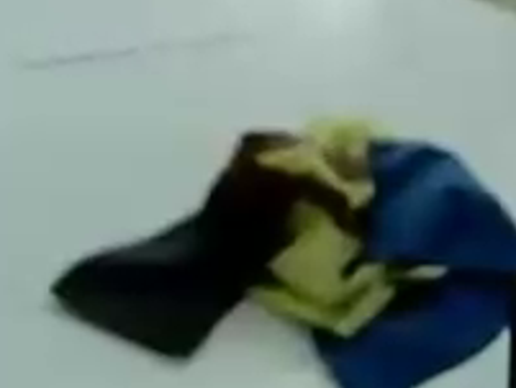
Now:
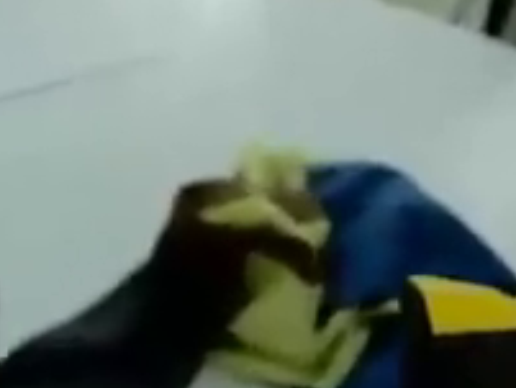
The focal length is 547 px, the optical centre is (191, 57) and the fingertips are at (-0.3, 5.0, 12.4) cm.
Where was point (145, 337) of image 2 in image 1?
[201, 263]
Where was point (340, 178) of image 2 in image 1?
[397, 152]
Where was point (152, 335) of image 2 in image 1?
[207, 262]
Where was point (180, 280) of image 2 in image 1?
[236, 217]
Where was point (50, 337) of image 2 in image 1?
[123, 252]
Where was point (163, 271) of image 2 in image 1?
[221, 205]
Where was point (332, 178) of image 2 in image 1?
[391, 152]
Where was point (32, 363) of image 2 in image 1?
[97, 275]
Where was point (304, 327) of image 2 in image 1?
[333, 272]
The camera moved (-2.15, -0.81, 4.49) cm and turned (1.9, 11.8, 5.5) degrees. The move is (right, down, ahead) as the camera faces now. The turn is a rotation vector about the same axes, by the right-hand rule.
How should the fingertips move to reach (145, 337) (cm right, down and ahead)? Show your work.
In image 1: (201, 263)
Lens distortion: too large to triangulate
Depth ≈ 25.0 cm
Right of the camera ≈ -2.4 cm
Down from the camera ≈ 14.2 cm
Offset = (right, down, depth) - fingertips = (-2.4, 14.2, 25.0) - (-0.3, 5.0, 12.4) = (-2.1, 9.2, 12.6) cm
Between the fingers? no
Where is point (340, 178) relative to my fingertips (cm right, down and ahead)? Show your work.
In image 1: (397, 152)
Lens distortion: too large to triangulate
Depth ≈ 34.1 cm
Right of the camera ≈ 9.7 cm
Down from the camera ≈ 7.9 cm
Offset = (right, down, depth) - fingertips = (9.7, 7.9, 34.1) - (-0.3, 5.0, 12.4) = (10.0, 2.9, 21.7) cm
Between the fingers? no
